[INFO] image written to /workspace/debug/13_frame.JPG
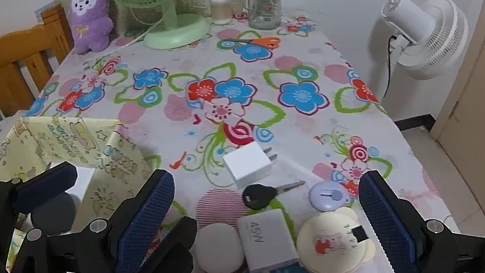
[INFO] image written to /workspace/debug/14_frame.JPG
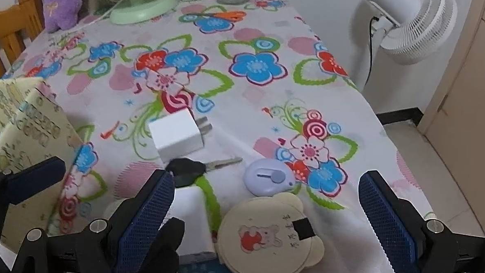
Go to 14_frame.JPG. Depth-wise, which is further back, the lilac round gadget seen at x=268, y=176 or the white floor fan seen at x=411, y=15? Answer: white floor fan
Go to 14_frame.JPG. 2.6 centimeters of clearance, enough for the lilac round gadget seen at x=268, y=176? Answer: no
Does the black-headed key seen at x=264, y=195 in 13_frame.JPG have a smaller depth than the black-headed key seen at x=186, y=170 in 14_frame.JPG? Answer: no
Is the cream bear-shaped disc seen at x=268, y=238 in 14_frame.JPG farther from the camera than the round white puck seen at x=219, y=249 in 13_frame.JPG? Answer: no
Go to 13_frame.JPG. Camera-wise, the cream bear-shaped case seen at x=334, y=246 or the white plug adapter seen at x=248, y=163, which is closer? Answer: cream bear-shaped case
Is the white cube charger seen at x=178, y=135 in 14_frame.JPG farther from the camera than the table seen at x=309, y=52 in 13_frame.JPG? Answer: no
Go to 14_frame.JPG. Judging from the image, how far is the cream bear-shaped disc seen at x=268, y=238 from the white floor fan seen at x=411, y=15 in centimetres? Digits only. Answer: 66.5
